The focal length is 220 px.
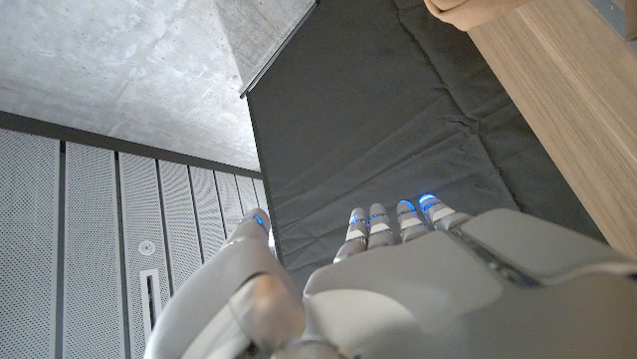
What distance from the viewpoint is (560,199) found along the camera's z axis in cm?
46.6

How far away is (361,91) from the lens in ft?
2.538

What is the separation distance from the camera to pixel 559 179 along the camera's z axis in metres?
0.466

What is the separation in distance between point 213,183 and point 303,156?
1.065 metres

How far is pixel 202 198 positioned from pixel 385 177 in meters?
1.346

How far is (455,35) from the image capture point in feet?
1.940

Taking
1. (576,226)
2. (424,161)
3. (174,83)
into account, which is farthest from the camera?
(174,83)

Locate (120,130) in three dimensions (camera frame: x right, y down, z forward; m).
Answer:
(-1.105, -0.308, 1.226)

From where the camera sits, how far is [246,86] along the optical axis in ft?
4.017

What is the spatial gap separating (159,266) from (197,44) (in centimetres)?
103.5

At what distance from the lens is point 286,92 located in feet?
3.344

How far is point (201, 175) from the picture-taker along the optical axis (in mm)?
1624

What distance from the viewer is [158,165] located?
139.4 centimetres

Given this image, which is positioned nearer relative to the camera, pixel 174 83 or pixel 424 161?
pixel 424 161

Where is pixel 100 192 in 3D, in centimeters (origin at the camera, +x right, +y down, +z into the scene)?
(-109.5, 1.1, 110.0)

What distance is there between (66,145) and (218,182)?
79.7cm

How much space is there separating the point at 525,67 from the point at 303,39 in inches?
33.80

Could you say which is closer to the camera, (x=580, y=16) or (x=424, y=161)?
(x=580, y=16)

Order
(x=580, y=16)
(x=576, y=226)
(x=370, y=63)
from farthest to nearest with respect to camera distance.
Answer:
(x=370, y=63) > (x=576, y=226) > (x=580, y=16)

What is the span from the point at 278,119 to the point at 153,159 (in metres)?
0.926

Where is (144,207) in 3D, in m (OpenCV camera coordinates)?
(-0.980, 0.089, 1.236)

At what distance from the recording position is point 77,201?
1.019 meters
